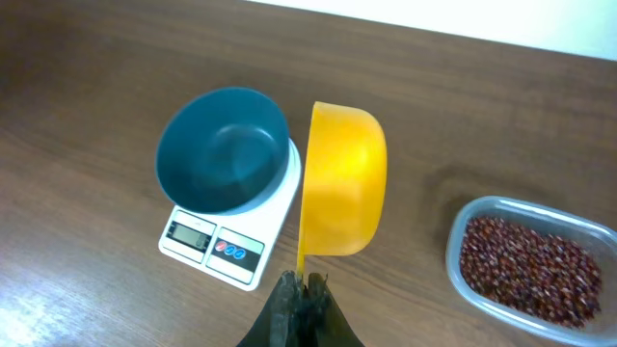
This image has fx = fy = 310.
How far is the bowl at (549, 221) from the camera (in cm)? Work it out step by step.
Actual size ~ 12.3 cm
Edges: (521, 327), (556, 210)
Apparent size = sqrt((556 - 521)**2 + (327 - 210)**2) = 122 px
Distance from the camera = focal length * actual size / apparent size = 310 * 12.3 / 122 = 31.3 cm
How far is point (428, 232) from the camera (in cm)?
40.0
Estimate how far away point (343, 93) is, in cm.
50.1
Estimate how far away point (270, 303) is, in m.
0.072
